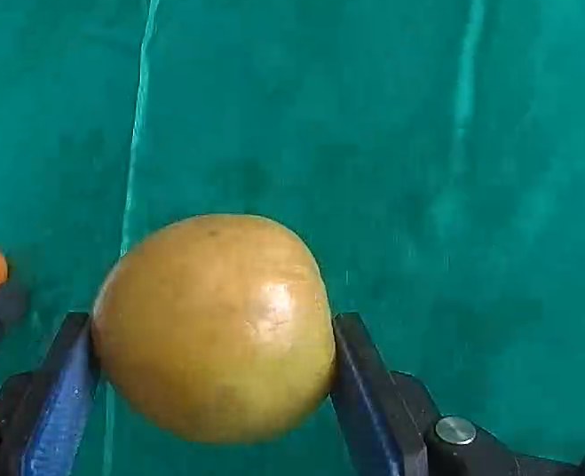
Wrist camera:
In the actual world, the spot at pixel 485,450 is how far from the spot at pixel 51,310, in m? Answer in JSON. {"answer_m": 0.195}
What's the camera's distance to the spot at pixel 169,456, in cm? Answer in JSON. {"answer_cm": 16.3}
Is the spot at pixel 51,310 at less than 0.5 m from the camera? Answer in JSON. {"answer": true}
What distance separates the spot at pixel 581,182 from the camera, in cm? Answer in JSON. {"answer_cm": 12.3}
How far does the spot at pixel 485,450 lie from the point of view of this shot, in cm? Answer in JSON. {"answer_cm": 7.6}
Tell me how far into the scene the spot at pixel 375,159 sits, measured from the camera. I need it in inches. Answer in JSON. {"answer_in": 6.2}
